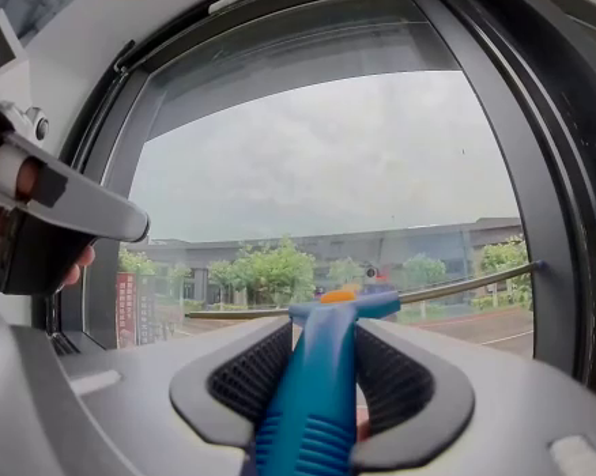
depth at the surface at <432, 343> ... 6.1 cm
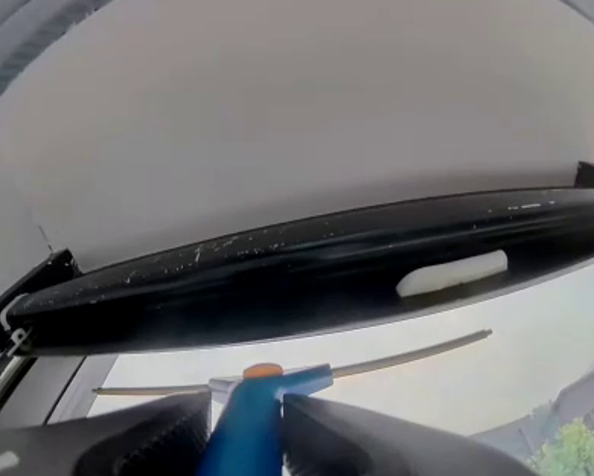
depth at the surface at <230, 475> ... 5.3 cm
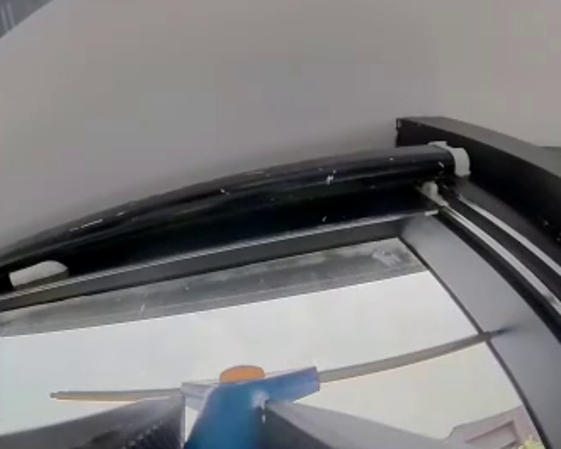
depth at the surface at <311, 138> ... 33.6 cm
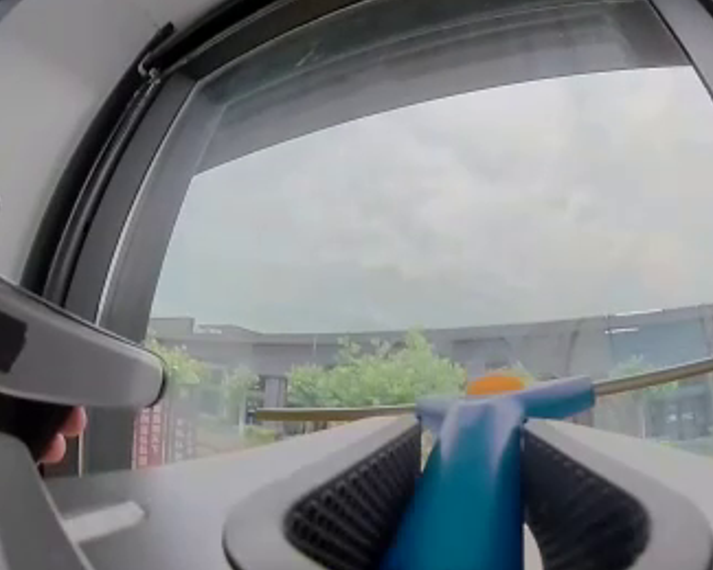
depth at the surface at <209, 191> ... 49.5 cm
